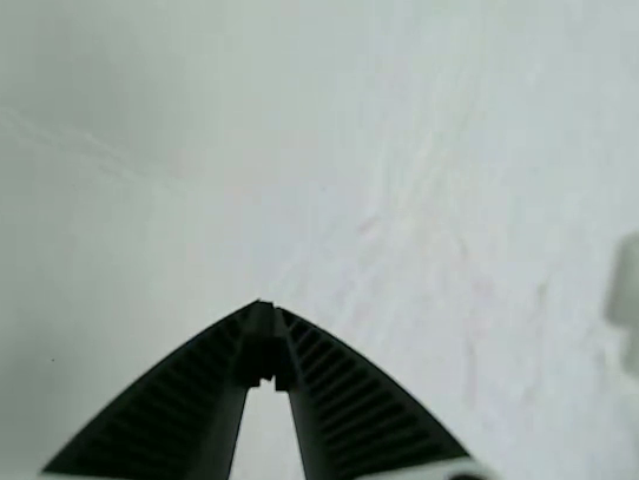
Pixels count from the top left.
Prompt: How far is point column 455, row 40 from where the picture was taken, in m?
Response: 0.254 metres

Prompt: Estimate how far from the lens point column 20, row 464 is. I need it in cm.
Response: 25.1 centimetres

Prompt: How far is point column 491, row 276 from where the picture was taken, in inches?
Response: 9.8 inches

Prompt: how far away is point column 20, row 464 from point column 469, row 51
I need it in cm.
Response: 29.0 centimetres

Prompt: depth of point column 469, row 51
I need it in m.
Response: 0.253 metres

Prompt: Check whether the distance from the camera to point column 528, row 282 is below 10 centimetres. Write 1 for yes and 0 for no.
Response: 0

